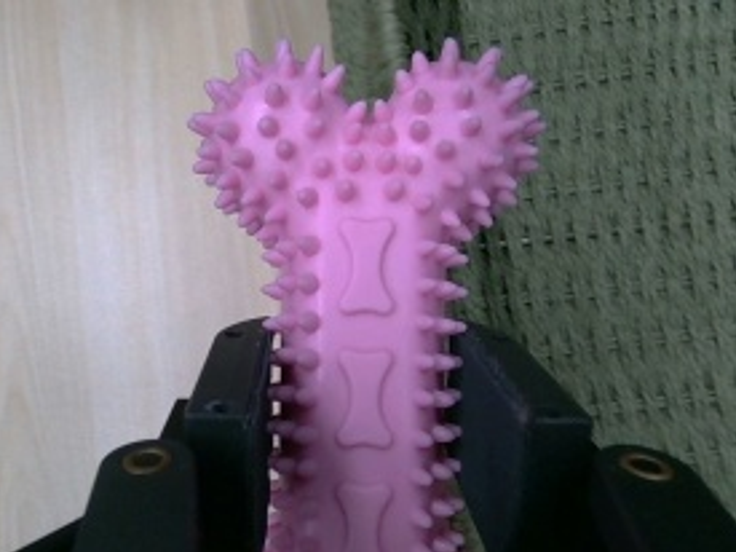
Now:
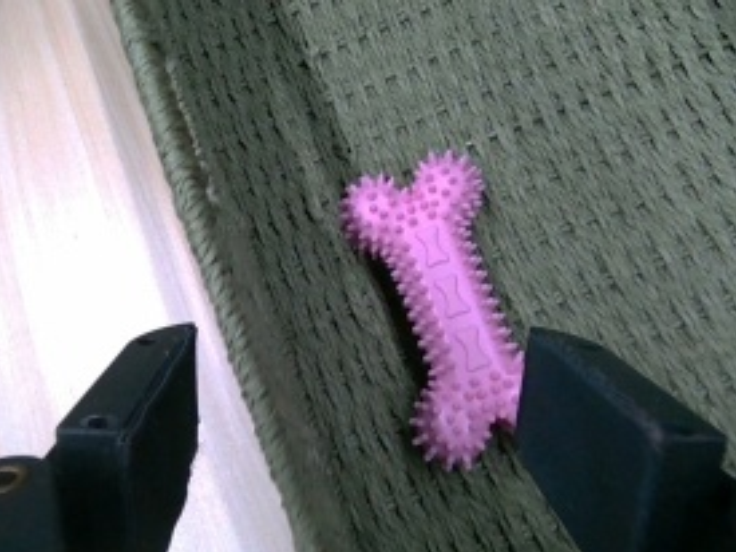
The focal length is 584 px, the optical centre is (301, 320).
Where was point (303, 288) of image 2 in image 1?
hidden
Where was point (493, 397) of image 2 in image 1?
hidden
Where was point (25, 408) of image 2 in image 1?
[127, 374]
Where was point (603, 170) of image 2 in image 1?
[735, 282]
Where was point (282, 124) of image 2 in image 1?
hidden
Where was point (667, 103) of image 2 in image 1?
out of view
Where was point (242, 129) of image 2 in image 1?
hidden
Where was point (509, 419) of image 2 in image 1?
hidden
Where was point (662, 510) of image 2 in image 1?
on the gripper
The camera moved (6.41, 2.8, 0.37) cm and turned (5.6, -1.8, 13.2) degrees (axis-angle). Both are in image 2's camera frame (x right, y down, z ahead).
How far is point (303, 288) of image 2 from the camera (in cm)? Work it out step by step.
Same point in image 1: hidden, so can't triangulate
Depth: about 25.3 cm
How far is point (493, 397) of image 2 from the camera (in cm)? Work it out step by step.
Same point in image 1: hidden, so can't triangulate
Depth: about 20.4 cm
